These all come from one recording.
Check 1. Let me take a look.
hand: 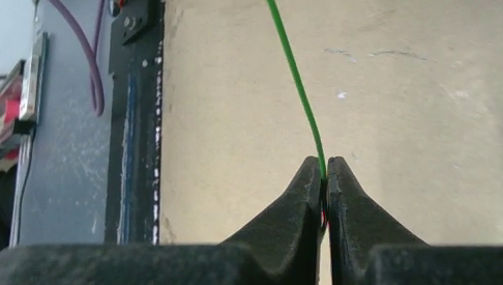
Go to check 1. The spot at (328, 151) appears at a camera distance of 25.2 centimeters.
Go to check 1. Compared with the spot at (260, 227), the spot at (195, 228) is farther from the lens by 27.8 centimeters.
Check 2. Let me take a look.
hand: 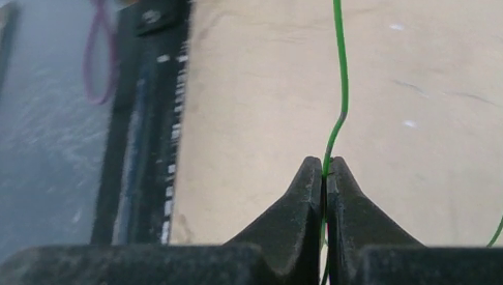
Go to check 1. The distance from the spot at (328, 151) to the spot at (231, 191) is 10.1 centimeters.
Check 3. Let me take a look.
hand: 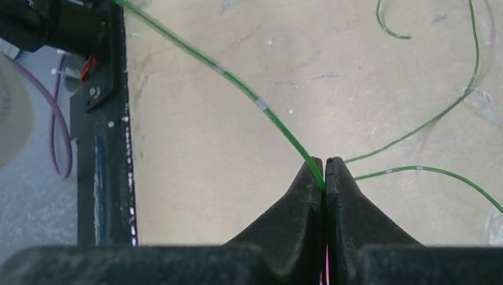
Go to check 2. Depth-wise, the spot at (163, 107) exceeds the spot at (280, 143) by 11.1 centimeters.
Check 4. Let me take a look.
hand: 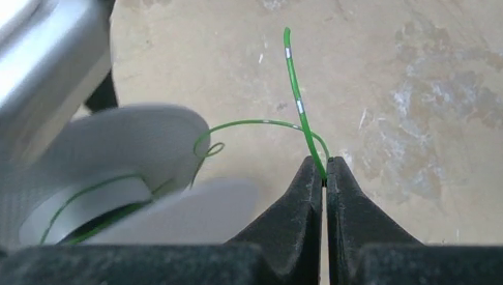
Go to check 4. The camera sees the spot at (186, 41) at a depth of 45.8 centimeters.
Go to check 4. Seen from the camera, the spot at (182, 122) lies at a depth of 30.7 centimeters.
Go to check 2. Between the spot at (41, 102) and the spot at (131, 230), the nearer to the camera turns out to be the spot at (131, 230).
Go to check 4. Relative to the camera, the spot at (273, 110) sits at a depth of 41.4 centimeters.
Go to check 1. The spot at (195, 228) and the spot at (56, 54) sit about 53.7 centimeters from each other.
